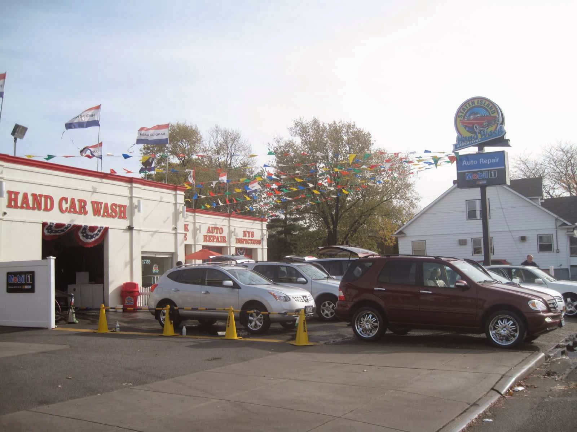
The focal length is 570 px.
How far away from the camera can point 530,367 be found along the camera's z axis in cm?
898

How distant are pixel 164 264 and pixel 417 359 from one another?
57.4 feet

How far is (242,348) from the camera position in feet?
37.6

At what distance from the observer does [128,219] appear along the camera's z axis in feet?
75.6

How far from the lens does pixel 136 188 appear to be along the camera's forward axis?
2341 centimetres

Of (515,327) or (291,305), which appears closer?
(515,327)

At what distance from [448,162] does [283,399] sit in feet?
58.1

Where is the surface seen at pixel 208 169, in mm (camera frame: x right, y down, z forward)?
(-6326, -3653, 44781)

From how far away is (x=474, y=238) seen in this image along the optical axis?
121 ft

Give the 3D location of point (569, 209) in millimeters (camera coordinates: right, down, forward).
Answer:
(17498, -415, 35312)

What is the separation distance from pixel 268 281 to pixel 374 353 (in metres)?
4.99

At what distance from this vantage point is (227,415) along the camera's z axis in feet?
21.2

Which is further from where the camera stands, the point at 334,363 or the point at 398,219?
the point at 398,219

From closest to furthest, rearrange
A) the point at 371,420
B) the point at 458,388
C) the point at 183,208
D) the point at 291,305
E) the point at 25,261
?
the point at 371,420 < the point at 458,388 < the point at 291,305 < the point at 25,261 < the point at 183,208

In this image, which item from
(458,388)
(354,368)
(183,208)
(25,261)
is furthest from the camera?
(183,208)

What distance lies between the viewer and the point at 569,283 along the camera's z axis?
1725 cm

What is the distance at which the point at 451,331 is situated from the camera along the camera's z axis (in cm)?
1139

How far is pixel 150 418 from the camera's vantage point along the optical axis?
6.39m

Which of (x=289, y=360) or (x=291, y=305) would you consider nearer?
(x=289, y=360)

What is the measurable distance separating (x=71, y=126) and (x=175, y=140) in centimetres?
2839

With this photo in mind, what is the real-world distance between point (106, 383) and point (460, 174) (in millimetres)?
18816

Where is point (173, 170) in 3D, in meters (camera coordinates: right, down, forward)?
(-6.04, -2.38, 29.89)

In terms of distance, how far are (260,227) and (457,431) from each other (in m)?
30.5
